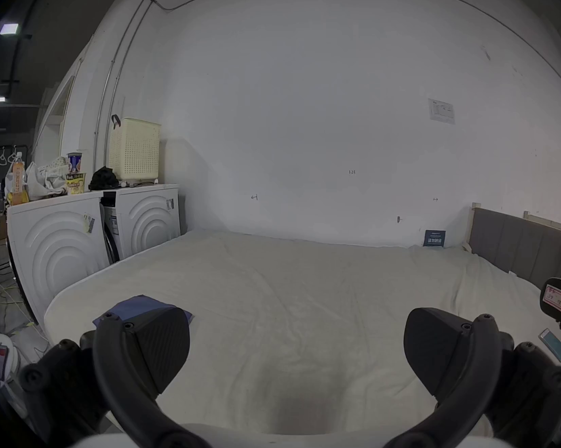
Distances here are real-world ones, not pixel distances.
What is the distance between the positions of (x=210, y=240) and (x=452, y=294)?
1.233m

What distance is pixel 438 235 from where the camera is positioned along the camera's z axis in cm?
103.9

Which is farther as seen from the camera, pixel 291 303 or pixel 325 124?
pixel 325 124

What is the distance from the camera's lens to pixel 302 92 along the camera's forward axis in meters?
1.086

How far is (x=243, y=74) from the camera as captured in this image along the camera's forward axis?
3.777 feet

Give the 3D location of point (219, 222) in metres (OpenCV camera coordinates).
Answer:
(-0.466, -0.008, 1.436)

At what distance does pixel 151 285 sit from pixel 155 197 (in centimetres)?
74.2

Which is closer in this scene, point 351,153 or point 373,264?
point 373,264

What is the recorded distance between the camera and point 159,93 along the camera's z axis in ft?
4.501

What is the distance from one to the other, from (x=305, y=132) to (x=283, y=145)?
0.171 meters

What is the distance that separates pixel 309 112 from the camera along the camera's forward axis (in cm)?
110.8

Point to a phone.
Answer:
(552, 345)

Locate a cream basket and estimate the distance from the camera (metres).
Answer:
(133, 150), 1.074 metres

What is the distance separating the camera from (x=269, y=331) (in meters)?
0.451

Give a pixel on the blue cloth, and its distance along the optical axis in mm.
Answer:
[144, 305], 461 mm

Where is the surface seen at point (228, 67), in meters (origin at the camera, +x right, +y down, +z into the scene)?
(-0.439, -1.233, 1.163)

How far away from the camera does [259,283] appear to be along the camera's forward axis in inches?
26.76

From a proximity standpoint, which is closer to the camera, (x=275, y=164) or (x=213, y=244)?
(x=213, y=244)

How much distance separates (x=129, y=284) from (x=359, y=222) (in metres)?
1.261

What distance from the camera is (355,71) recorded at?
95.7 centimetres
